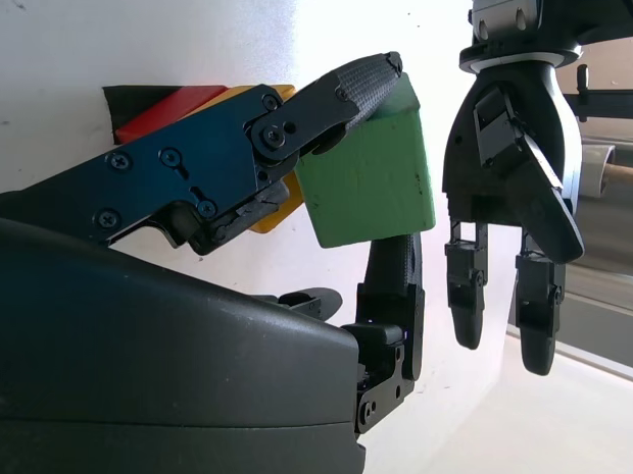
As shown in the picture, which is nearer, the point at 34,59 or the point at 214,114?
the point at 214,114

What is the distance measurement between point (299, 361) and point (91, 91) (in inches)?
7.60

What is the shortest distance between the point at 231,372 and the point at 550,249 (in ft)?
0.65

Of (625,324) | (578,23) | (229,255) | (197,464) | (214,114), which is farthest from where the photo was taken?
(625,324)

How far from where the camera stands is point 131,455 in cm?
5.5

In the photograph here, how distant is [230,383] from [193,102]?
0.561 feet

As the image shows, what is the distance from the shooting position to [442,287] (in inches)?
21.38

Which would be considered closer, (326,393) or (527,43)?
(326,393)

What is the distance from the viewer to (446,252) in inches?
11.78

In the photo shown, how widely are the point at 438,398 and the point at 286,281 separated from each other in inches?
17.17

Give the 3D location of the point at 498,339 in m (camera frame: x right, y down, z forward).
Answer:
(0.358, 0.203, 0.778)

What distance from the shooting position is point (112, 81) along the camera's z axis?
20.8cm

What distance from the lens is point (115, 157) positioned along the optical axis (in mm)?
73

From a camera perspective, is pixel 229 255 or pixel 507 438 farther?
pixel 507 438

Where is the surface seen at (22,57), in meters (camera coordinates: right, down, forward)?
(-0.132, -0.081, 0.182)

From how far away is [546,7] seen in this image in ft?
0.75

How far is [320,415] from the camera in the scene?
0.275 ft

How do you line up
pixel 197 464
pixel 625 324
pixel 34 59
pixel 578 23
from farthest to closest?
1. pixel 625 324
2. pixel 578 23
3. pixel 34 59
4. pixel 197 464

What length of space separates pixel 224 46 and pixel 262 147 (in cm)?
18.8

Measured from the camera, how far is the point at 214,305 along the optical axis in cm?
6.5

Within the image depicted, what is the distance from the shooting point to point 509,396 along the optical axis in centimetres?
80.8

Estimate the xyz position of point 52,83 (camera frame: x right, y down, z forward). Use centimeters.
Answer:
(-12.6, -7.3, 19.2)

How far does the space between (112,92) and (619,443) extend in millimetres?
936
